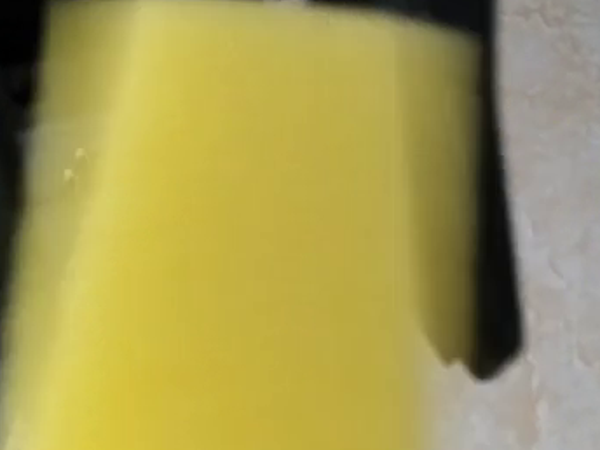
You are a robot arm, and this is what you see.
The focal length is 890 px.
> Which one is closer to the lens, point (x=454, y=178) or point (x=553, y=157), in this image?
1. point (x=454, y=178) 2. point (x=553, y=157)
1
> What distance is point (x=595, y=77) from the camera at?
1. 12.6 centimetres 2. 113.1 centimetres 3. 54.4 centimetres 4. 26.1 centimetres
3
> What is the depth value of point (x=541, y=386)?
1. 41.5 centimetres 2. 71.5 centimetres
1
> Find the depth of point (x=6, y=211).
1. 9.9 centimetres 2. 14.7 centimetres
1
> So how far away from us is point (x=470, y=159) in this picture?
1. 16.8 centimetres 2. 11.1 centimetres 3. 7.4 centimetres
2
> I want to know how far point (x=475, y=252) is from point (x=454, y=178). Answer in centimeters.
1.0 centimetres.
